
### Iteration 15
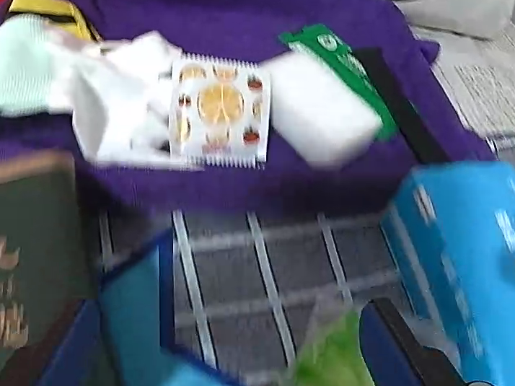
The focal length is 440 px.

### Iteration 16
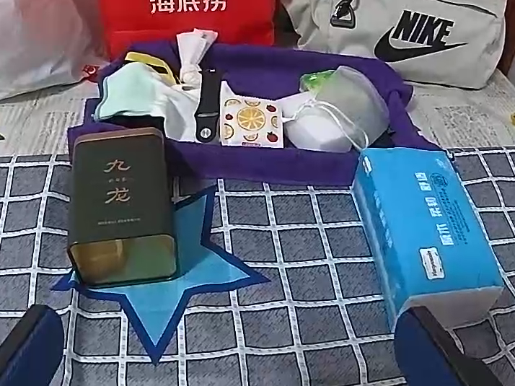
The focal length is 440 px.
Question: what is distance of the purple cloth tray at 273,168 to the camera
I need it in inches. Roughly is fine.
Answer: 16

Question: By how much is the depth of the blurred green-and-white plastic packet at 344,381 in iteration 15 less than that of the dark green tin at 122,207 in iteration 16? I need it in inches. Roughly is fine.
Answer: 5

